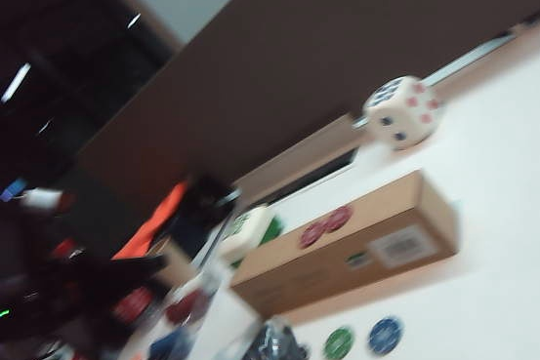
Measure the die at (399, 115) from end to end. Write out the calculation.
Real size ~ 10.8 cm
Endpoints: (377, 137), (428, 87)
Size in the image = sqrt((428 - 377)**2 + (137 - 87)**2) = 71 px
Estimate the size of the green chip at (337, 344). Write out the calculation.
Real size ~ 3.6 cm
Endpoints: (325, 357), (351, 331)
Size in the image = sqrt((351 - 325)**2 + (357 - 331)**2) = 37 px
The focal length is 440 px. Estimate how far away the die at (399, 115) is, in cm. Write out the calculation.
Depth = focal length * real size / size in the image = 440 * 10.8 / 71 = 66.9 cm
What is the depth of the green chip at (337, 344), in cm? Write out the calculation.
Depth = focal length * real size / size in the image = 440 * 3.6 / 37 = 42.8 cm
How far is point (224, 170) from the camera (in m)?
1.074
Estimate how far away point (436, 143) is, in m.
0.624
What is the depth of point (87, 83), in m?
3.662
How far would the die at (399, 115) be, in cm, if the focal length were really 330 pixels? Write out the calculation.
Depth = focal length * real size / size in the image = 330 * 10.8 / 71 = 50.2 cm
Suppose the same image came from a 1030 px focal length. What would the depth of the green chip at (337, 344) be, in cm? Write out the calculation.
Depth = focal length * real size / size in the image = 1030 * 3.6 / 37 = 100.2 cm
